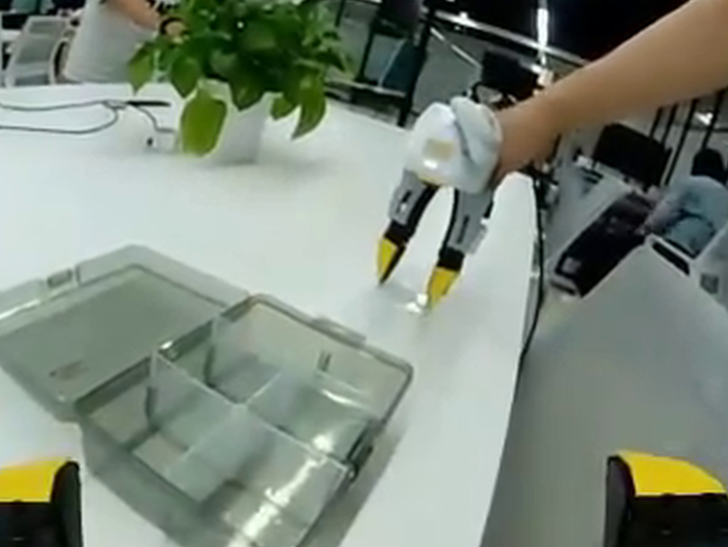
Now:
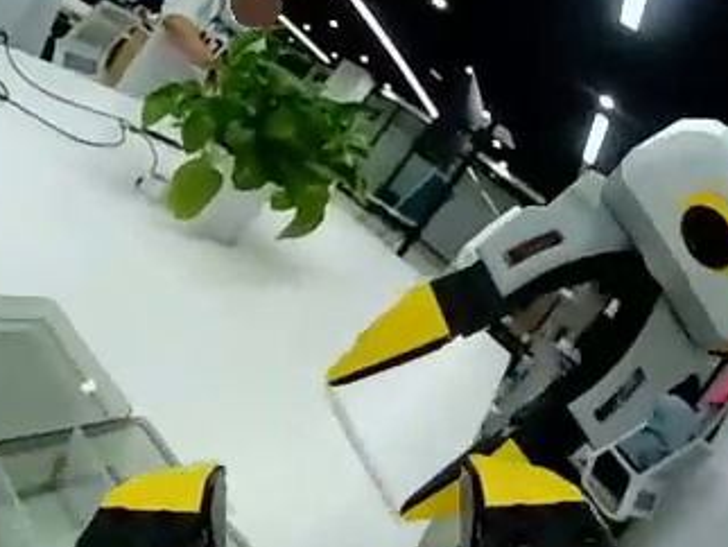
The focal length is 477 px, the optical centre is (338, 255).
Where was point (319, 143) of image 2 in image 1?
[298, 40]
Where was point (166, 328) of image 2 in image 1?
[235, 240]
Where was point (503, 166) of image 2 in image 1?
[463, 16]
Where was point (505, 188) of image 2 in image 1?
[473, 35]
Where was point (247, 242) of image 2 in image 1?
[265, 154]
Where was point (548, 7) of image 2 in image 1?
out of view
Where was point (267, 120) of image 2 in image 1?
[243, 40]
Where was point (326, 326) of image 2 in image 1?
[365, 199]
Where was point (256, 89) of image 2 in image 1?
[221, 18]
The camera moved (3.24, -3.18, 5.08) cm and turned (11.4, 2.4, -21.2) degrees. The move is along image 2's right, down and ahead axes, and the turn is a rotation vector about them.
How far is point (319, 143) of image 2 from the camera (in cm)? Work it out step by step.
In image 1: (298, 40)
Lens distortion: too large to triangulate
Depth ~ 65.7 cm
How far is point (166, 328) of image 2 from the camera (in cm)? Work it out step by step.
In image 1: (235, 240)
Lens distortion: too large to triangulate
Depth ~ 42.9 cm
